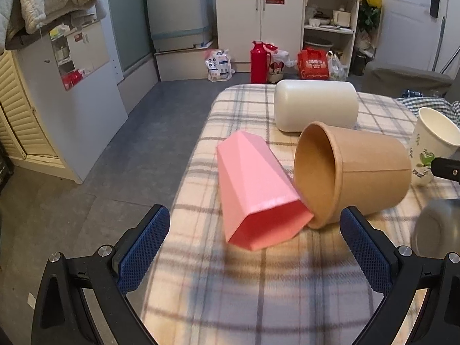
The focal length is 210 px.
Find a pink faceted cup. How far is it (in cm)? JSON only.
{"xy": [259, 197], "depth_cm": 13.2}
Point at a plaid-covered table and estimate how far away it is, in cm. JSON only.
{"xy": [248, 305], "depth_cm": 12.5}
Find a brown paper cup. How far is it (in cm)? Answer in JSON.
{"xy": [353, 174], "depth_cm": 12.8}
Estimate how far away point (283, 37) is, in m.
1.516
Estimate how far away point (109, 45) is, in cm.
97.3
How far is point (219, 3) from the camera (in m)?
1.346
